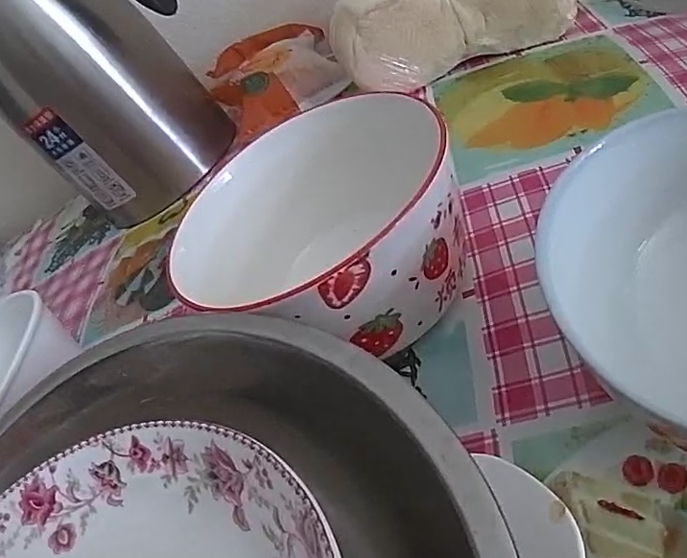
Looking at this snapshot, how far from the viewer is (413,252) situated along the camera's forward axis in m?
0.179

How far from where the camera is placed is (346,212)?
0.862ft

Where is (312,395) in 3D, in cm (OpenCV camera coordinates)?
(-0.8, 3.0, 15.1)

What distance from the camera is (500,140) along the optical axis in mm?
278

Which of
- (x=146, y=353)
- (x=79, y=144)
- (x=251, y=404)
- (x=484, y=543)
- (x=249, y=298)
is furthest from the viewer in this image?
(x=79, y=144)

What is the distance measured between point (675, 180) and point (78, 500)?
0.725 ft

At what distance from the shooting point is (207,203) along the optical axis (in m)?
0.245

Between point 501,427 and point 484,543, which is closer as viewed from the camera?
point 484,543

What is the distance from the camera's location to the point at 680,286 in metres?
0.150

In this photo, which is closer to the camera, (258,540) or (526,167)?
(258,540)

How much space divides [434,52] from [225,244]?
0.184m

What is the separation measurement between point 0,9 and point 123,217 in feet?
0.624

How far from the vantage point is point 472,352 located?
0.669 feet

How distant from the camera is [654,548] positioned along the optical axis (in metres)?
0.129

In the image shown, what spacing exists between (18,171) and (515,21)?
0.525 meters

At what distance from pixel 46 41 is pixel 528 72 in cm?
29.8

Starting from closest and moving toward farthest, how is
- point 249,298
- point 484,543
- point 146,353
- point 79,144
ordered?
1. point 484,543
2. point 146,353
3. point 249,298
4. point 79,144

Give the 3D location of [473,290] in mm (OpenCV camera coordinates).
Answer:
(49, 3, 223)

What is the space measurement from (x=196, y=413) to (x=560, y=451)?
113 mm

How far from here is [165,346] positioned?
0.185 m

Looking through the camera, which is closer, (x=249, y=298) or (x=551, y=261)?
(x=551, y=261)

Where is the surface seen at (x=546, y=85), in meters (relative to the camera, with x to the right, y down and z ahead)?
(0.106, -0.109, 0.294)

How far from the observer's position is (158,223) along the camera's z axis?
0.411m
